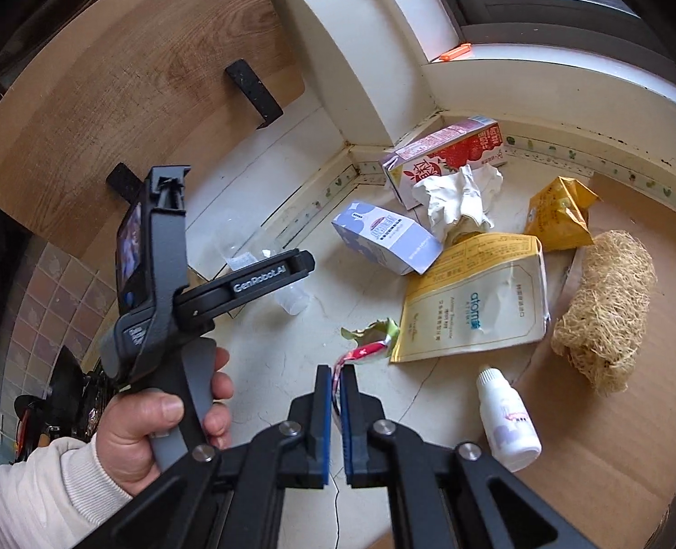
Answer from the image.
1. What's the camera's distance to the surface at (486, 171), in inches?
approx. 8.5 inches
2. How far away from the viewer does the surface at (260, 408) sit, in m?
approx. 0.221 meters
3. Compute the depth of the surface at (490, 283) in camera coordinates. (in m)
approx. 0.145 meters
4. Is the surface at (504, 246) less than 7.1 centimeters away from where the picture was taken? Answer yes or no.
no
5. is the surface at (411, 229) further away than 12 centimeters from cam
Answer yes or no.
yes
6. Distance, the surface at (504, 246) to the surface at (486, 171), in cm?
approx. 10.5 centimeters
